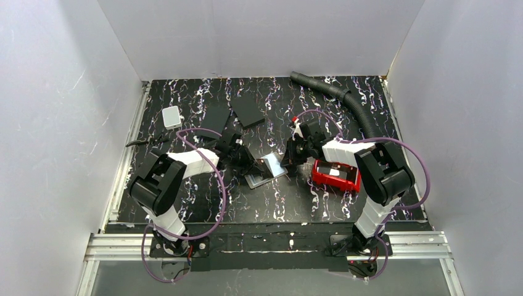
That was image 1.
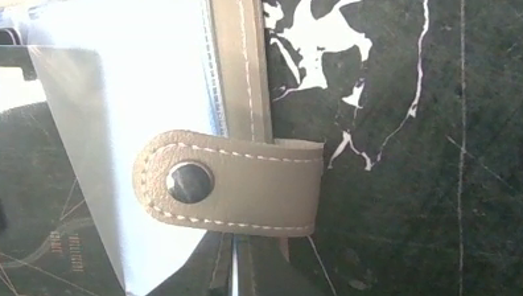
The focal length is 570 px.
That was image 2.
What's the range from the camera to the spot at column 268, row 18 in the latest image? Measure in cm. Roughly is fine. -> 13
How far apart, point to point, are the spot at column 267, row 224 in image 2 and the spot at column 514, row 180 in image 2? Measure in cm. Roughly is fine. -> 5
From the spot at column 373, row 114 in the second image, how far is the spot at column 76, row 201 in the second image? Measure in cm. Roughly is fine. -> 10
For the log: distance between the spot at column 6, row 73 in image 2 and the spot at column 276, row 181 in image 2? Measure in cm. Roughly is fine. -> 11
